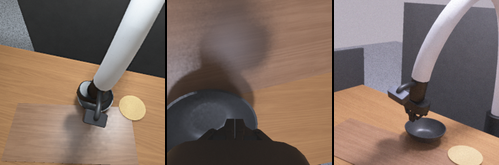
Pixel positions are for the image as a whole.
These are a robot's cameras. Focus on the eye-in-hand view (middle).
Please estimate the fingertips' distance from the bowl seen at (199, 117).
8.8 centimeters.
